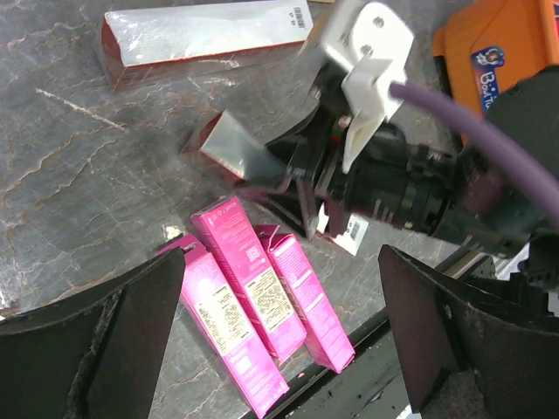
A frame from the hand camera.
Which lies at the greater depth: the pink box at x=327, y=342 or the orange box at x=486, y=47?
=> The orange box is the farther one.
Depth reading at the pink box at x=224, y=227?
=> Its depth is about 11.8 inches.
